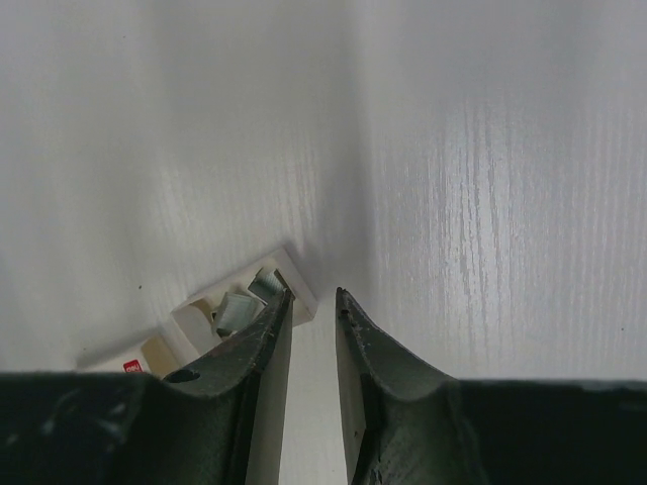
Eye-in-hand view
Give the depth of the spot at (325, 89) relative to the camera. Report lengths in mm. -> 144mm
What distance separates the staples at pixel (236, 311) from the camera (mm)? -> 170mm
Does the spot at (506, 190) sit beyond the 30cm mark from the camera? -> No
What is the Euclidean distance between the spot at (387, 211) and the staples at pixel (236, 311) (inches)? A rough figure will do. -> 3in
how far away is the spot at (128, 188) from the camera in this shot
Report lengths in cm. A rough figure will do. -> 16cm
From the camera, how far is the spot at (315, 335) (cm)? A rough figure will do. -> 17cm
